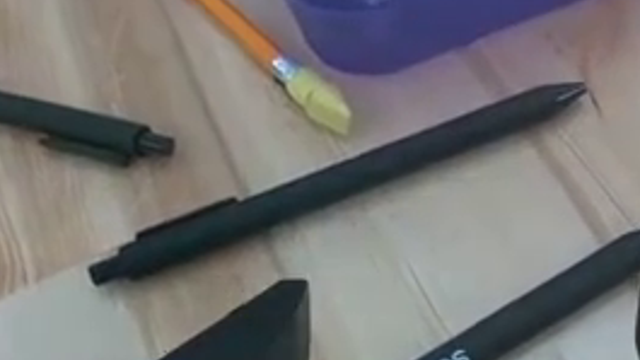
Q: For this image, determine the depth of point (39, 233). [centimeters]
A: It's roughly 23.3 centimeters from the lens.
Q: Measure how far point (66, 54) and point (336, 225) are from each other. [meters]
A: 0.116 meters
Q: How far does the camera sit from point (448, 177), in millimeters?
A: Looks like 217 millimeters.
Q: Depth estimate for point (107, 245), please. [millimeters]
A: Approximately 226 millimeters.
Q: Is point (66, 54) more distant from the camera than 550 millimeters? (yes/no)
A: No
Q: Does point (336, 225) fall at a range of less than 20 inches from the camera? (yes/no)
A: Yes
